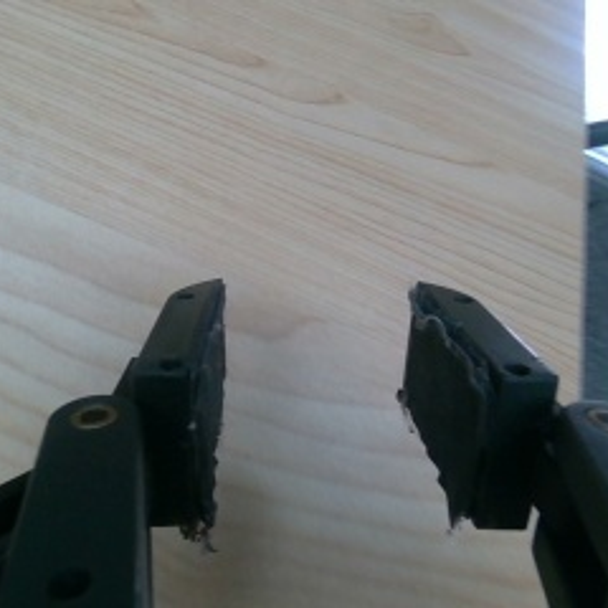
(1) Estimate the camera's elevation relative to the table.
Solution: 0.143m
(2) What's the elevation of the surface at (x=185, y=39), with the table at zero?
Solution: 0.000m
